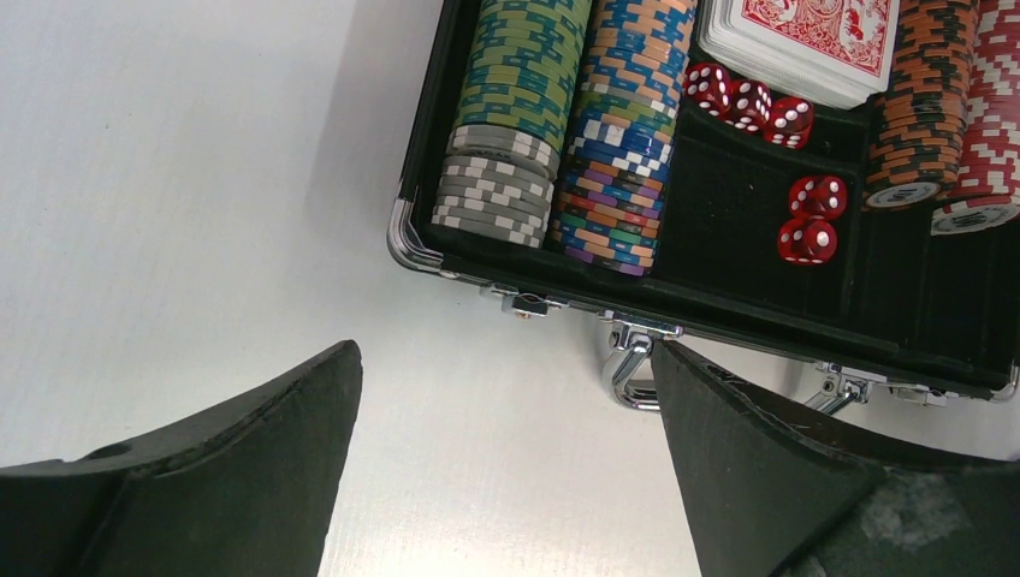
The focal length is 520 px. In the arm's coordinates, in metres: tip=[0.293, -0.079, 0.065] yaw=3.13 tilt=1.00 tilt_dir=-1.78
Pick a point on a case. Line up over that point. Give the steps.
Case: pixel (901, 313)
Where the gripper would land: (465, 346)
Error right in the picture ≈ 0.205 m
Error up in the picture ≈ 0.014 m
Picture right, in the arm's axes = (cos(yaw), sin(yaw)) = (cos(3.13), sin(3.13)) = (-1.000, 0.012)
Picture up, in the arm's axes = (-sin(yaw), cos(yaw)) = (-0.012, -1.000)
Move = error right * picture right + error up * picture up = 0.205 * (-1.000, 0.012) + 0.014 * (-0.012, -1.000) = (-0.205, -0.012) m
Target = tip + move = (0.293, -0.079) + (-0.205, -0.012) = (0.088, -0.091) m
Length of the move = sqrt((-0.205)^2 + (-0.012)^2) = 0.205 m
Lined up already (within 0.02 m)? 0.205 >= 0.02, so no
